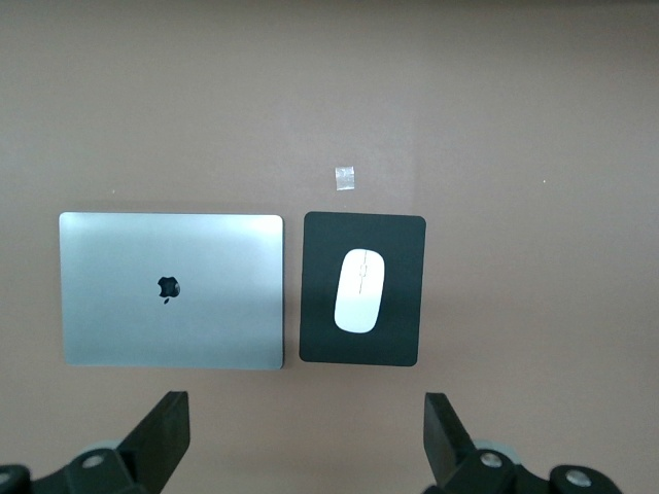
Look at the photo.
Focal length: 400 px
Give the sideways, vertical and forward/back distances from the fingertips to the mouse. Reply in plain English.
You'd move 5.0 centimetres right, 0.7 centimetres up and 37.5 centimetres forward.

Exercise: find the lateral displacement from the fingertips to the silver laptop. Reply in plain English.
My estimate is 21.6 centimetres left.

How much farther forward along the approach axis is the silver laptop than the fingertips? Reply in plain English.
Estimated 37.5 centimetres.

